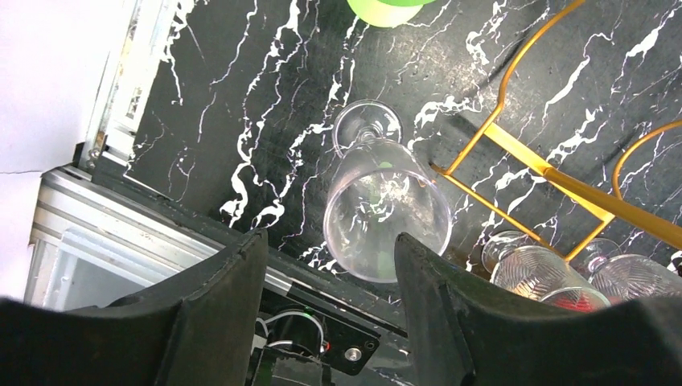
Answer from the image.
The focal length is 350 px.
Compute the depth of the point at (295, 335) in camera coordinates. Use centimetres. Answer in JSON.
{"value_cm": 36.5}
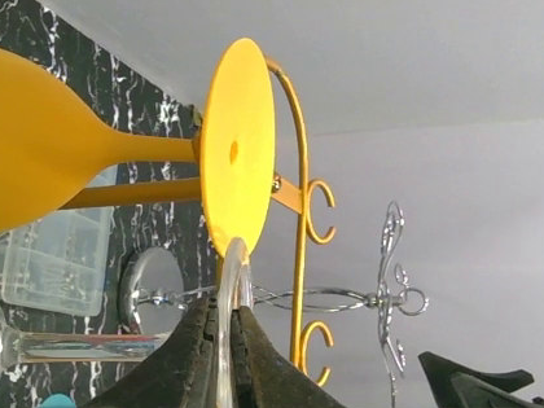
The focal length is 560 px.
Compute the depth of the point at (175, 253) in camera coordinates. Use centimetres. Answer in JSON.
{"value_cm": 85.0}
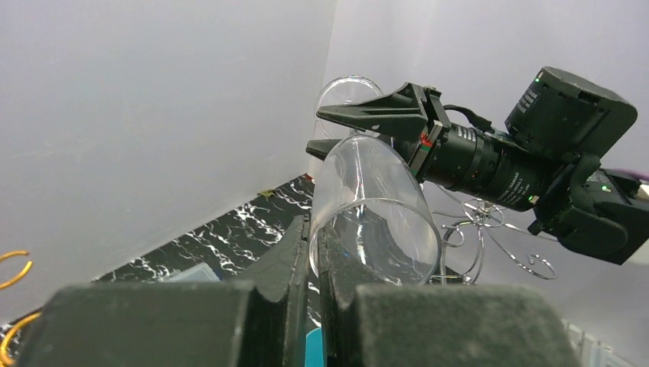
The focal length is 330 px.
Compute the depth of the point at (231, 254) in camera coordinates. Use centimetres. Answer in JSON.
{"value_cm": 73.1}
